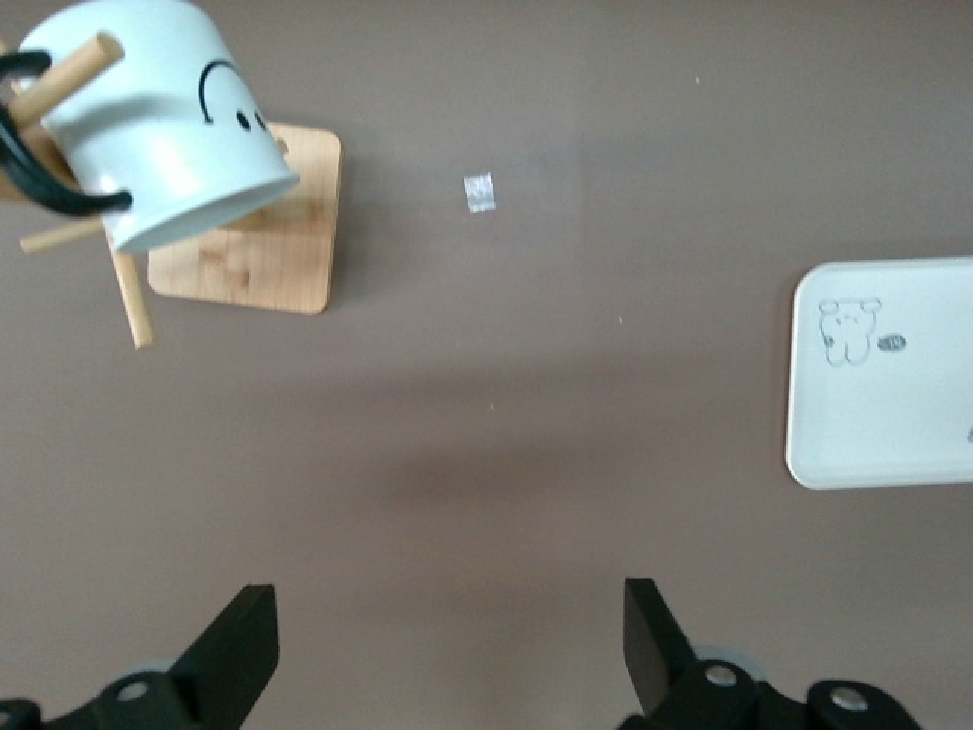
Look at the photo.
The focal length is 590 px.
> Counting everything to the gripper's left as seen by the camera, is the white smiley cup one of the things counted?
yes
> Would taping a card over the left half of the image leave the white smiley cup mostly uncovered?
no
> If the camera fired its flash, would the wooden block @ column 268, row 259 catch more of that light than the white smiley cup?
no
